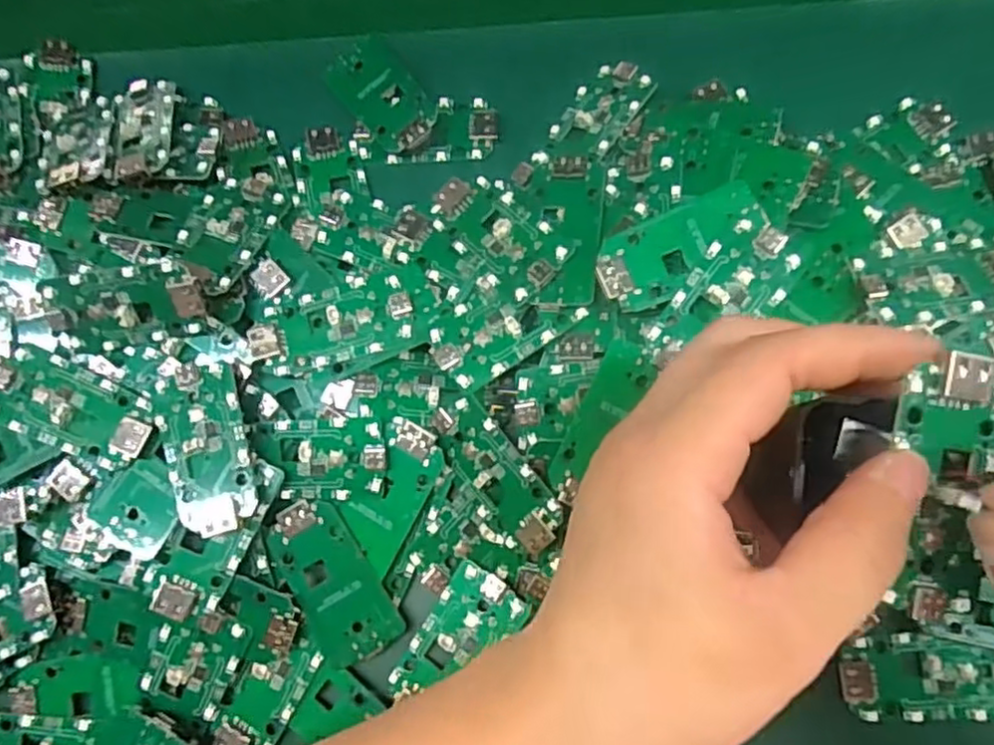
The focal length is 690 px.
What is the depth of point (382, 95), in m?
0.304
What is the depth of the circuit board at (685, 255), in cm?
24.8
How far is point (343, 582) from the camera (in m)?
0.261
